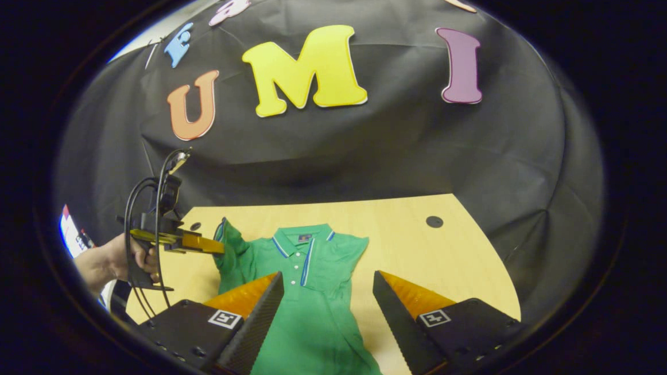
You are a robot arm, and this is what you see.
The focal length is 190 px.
Quick one: depth of the point at (445,116) (centimetres)? Tell me briefly. Answer: The depth of the point at (445,116) is 42.5 cm.
Please report the distance between the lens and the table at pixel (446,258). Report lengths in centimetres. Use a full sentence. Answer: The z-distance from the camera to the table at pixel (446,258) is 35.0 cm.
Looking at this photo, would you say the point at (210,127) is nearer to the camera than the shirt at pixel (309,316)? Answer: No.
Report the depth difference of the point at (232,108) with respect to the point at (442,311). Report lengths in centimetres. Use a full sentence. Answer: The depth of the point at (232,108) exceeds that of the point at (442,311) by 43.5 cm.
how far between the shirt at pixel (309,316) and the point at (232,108)
Report lengths in centimetres. Use a full sentence. Answer: The segment joining the shirt at pixel (309,316) and the point at (232,108) has a length of 69.1 cm.
I need to know: is the point at (480,230) over 20 cm from the camera? Answer: Yes.
